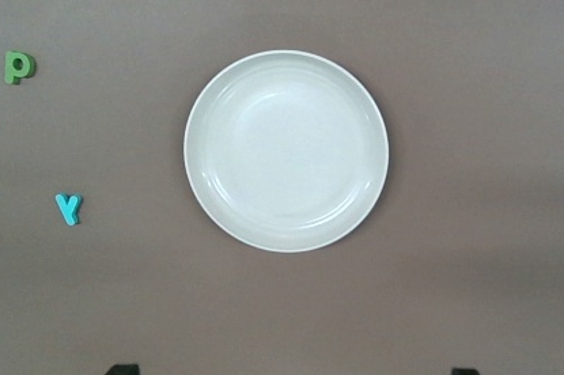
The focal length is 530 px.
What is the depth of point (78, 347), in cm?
59.3
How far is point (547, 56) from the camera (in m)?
0.51
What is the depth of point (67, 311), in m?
0.58
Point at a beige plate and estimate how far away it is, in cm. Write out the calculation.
Pixel: (287, 148)
Edge pixels: (184, 151), (389, 151)
Size in pixels = 389 - 184 = 205 px
Physical size ≈ 19.9 cm
Depth = focal length · physical size / size in pixels = 530 · 19.9 / 205 = 51.4 cm
